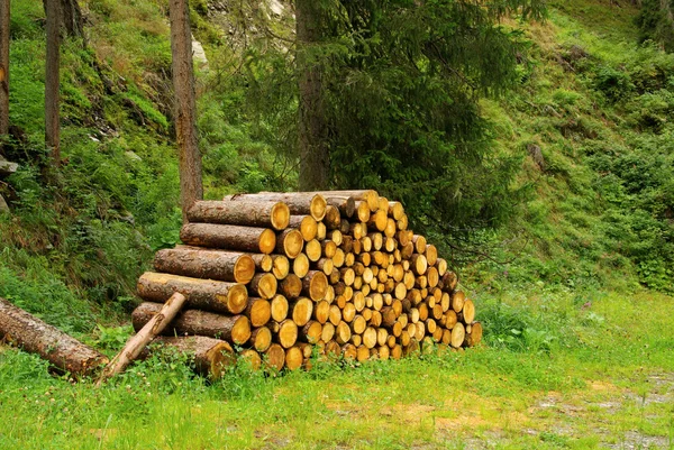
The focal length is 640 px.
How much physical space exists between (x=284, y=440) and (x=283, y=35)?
20.6 metres

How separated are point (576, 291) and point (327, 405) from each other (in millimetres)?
12676

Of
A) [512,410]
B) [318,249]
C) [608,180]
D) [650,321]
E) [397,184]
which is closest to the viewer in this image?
[512,410]

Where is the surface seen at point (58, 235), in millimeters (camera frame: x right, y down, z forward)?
(-4520, 164, 10438)

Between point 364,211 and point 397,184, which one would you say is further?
point 397,184

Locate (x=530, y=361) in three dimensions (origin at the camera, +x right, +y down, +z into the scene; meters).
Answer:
(2.47, 1.74, 8.17)

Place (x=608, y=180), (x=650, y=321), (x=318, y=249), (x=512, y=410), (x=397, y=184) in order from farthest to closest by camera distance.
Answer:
(x=608, y=180), (x=650, y=321), (x=397, y=184), (x=318, y=249), (x=512, y=410)

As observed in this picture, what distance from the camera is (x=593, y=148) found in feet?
84.0

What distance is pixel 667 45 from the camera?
102ft

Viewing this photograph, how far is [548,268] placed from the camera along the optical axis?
1803 centimetres

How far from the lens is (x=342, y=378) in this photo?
21.9ft

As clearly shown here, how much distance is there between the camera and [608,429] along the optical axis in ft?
18.6

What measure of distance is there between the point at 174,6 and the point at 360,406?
6571 mm

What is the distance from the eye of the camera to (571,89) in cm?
2823

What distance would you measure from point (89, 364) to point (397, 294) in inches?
154

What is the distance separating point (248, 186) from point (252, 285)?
29.7 feet

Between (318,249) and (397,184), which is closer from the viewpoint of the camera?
(318,249)

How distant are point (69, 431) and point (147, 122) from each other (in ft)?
40.8

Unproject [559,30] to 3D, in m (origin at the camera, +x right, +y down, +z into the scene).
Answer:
(11.39, -9.92, 32.78)

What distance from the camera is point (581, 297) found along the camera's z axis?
15.4 m

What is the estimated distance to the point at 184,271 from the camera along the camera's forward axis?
7.18 m

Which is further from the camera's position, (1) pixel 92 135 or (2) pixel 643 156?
(2) pixel 643 156

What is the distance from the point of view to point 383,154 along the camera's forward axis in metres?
10.1
